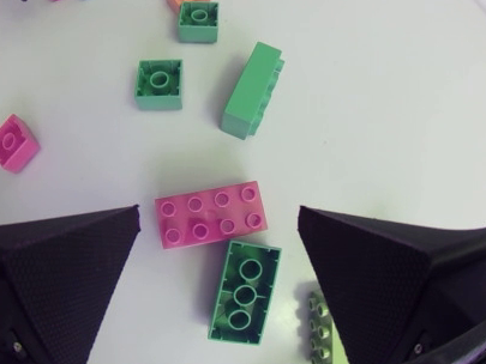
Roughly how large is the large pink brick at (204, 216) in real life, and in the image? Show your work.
Real size ≈ 6.3 cm
Edges: (159, 225), (262, 206)
Apparent size = √((262 - 159)² + (225 - 206)²) = 105 px
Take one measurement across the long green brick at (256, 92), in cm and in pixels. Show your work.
Real size ≈ 2.5 cm
Edges: (235, 84), (270, 98)
Apparent size = √((270 - 235)² + (98 - 84)²) = 38 px
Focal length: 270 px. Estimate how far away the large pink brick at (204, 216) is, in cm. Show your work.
Distance from the camera = focal length · real size / apparent size = 270 · 6.3 / 105 = 16.2 cm
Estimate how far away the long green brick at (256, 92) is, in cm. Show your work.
Distance from the camera = focal length · real size / apparent size = 270 · 2.5 / 38 = 17.8 cm
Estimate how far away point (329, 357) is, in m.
0.121
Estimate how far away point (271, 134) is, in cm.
19.6
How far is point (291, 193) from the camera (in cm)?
18.2
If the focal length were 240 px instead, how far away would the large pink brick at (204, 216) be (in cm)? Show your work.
Distance from the camera = focal length · real size / apparent size = 240 · 6.3 / 105 = 14.4 cm
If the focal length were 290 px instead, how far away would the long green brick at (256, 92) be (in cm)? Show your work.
Distance from the camera = focal length · real size / apparent size = 290 · 2.5 / 38 = 19.1 cm
